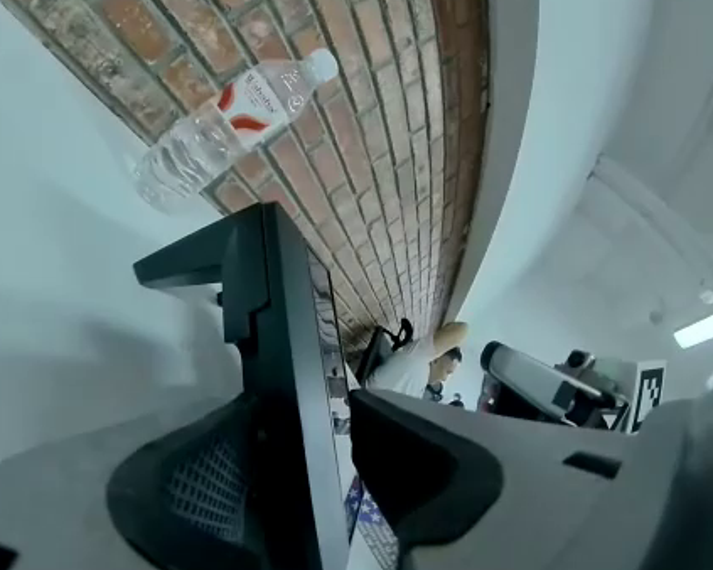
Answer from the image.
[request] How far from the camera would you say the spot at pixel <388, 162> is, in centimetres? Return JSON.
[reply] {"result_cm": 56.1}
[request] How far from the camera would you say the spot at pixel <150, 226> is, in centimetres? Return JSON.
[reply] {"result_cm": 17.5}
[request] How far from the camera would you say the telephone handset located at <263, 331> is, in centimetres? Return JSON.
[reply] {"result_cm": 10.5}
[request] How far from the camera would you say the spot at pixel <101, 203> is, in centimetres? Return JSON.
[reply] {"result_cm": 12.5}
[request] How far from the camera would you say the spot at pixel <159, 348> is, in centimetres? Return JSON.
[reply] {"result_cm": 12.0}
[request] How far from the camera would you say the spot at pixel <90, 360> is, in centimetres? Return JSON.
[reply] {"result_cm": 7.5}
